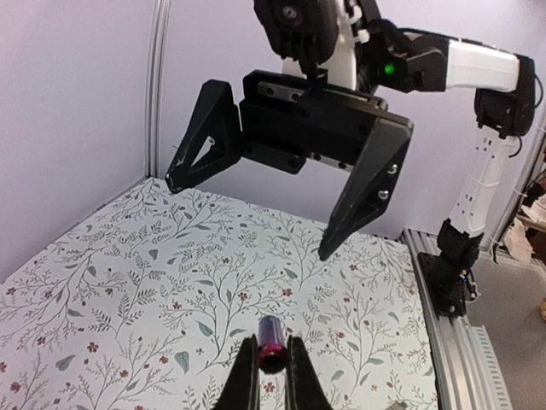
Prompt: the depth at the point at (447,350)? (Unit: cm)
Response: That's 37.9 cm.

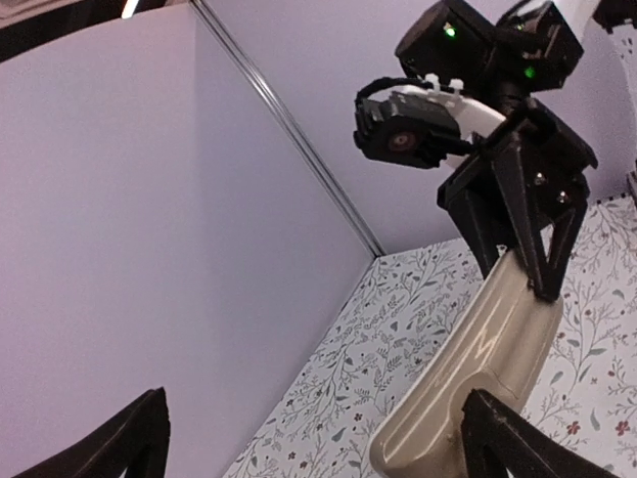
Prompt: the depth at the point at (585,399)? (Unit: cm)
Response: That's 31.3 cm.

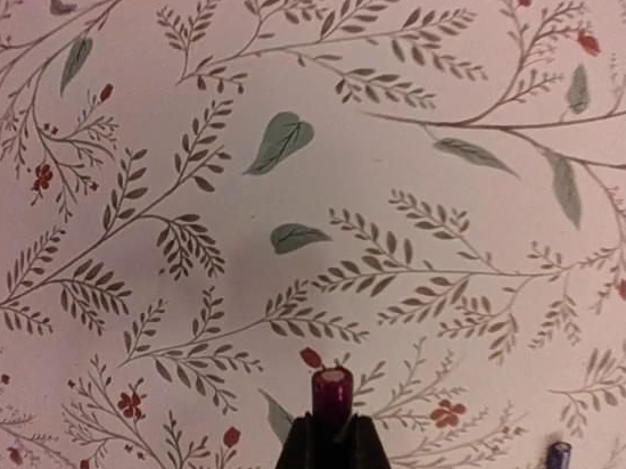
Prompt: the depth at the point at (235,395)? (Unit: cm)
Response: That's 14.8 cm.

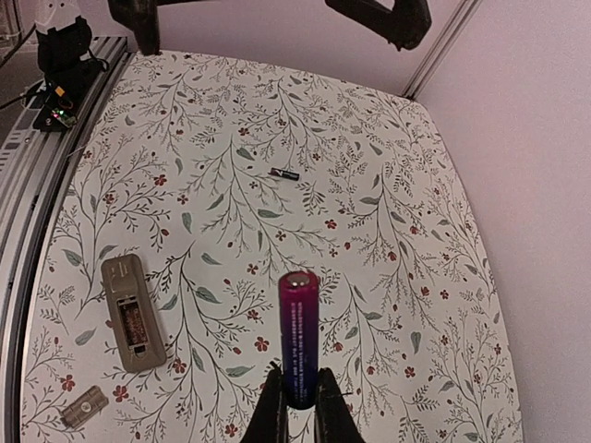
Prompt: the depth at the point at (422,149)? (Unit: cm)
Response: That's 62.4 cm.

